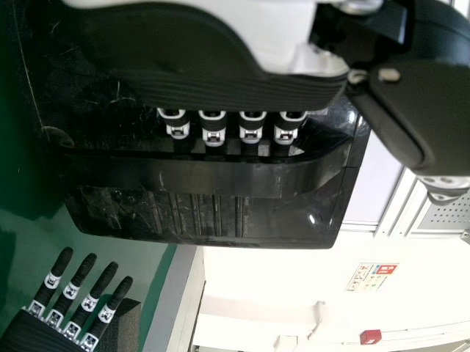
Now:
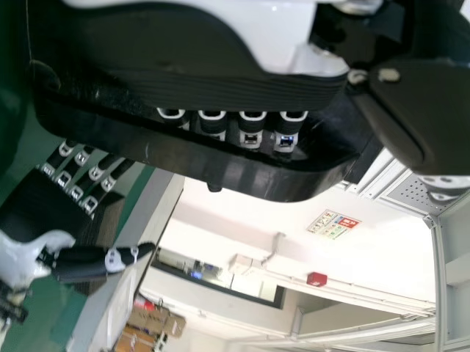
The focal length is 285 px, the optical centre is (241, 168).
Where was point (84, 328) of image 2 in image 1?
out of view
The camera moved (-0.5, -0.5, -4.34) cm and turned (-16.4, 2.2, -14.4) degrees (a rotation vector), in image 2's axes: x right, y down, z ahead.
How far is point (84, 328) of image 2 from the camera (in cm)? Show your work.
Match in image 1: out of view, so can't triangulate
Depth by eye: about 46.3 cm
